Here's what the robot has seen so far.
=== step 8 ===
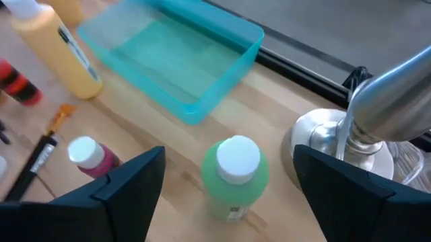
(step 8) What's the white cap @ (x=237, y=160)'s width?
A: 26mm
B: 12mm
A
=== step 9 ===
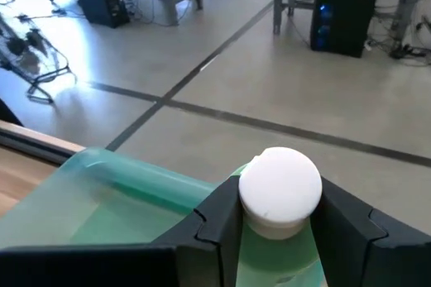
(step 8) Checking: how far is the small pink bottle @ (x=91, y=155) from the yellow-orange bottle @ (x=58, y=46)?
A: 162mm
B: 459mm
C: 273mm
A
